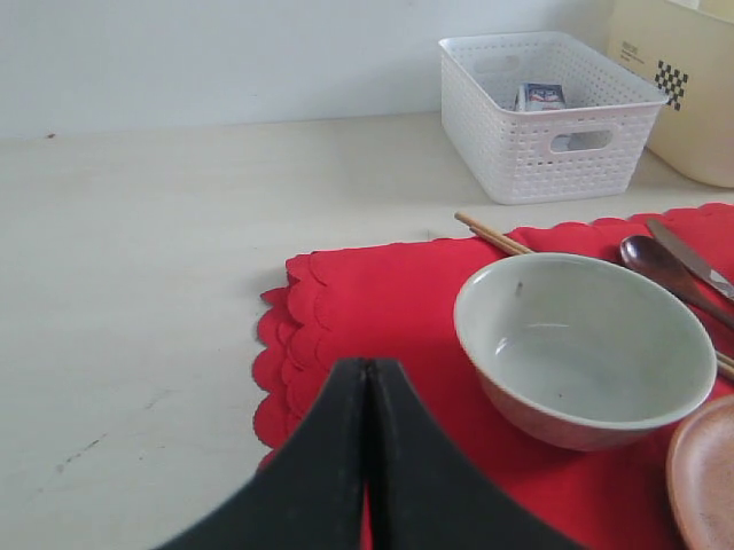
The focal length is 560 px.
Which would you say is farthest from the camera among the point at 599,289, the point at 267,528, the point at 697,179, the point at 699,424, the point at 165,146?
the point at 165,146

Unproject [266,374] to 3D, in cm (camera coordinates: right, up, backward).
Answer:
(-6.0, -7.6, -34.6)

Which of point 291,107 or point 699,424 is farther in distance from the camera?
point 291,107

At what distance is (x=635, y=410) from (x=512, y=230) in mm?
188

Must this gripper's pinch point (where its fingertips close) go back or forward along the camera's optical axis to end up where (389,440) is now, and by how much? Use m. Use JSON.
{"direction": "back", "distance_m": 0.036}

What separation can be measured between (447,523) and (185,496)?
0.853 ft

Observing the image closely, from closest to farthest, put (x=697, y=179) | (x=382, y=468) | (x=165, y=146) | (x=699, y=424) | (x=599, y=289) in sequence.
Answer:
(x=382, y=468)
(x=699, y=424)
(x=599, y=289)
(x=697, y=179)
(x=165, y=146)

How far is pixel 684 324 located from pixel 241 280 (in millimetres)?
289

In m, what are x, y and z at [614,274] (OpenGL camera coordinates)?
(0.148, -0.015, -0.338)

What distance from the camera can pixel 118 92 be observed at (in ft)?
2.030

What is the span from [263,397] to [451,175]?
0.305m

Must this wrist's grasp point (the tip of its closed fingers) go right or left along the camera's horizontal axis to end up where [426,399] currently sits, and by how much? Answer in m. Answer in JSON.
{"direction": "right", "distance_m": 0.034}

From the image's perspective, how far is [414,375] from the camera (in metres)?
0.338

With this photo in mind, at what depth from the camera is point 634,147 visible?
484mm

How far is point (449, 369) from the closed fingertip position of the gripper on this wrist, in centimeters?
23.1

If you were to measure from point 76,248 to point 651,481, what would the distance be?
0.433 meters

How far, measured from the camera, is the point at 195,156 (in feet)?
1.945

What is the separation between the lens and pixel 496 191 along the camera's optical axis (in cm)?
50.3

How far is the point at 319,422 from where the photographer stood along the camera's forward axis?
88mm

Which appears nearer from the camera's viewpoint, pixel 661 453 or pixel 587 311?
pixel 661 453

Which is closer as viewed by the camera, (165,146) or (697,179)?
(697,179)

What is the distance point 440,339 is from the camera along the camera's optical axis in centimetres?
36.1

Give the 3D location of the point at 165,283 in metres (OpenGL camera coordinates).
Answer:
(-0.149, -0.025, -0.423)

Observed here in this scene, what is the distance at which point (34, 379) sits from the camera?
0.348 m

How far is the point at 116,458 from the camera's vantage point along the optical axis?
0.994 feet

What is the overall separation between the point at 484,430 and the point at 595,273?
11.8 cm

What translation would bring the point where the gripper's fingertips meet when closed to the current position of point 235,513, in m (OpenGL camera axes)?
(-0.016, 0.002, 0.055)
